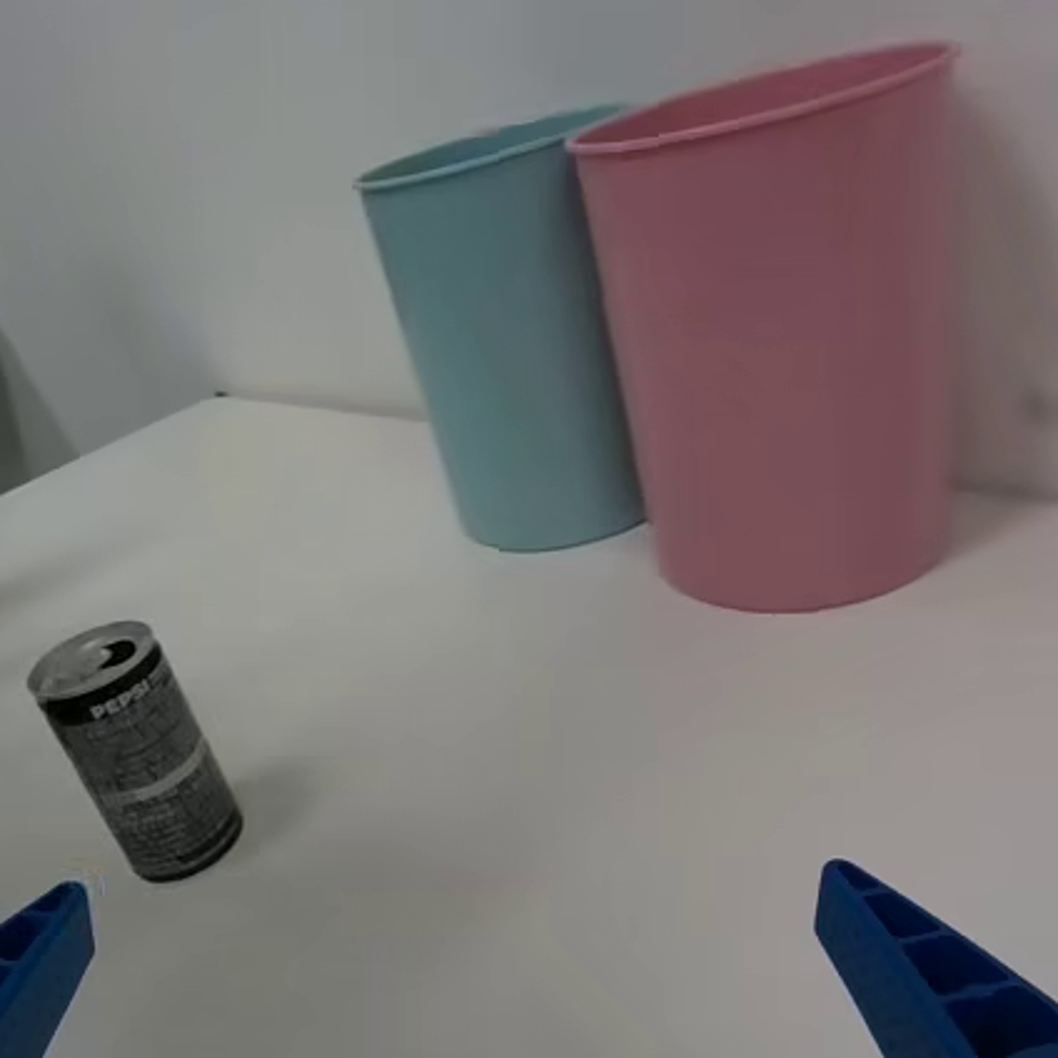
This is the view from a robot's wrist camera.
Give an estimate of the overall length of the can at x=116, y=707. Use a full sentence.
From one end to the other, the can at x=116, y=707 is roughly 11.0 centimeters.
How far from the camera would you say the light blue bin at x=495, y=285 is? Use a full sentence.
From the viewpoint of this photo, the light blue bin at x=495, y=285 is 51.6 centimeters away.
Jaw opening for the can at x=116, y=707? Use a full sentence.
A grasp on the can at x=116, y=707 requires a jaw opening of about 5.0 centimeters.
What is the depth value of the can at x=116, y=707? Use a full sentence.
By my estimate, the can at x=116, y=707 is 37.3 centimeters from the camera.
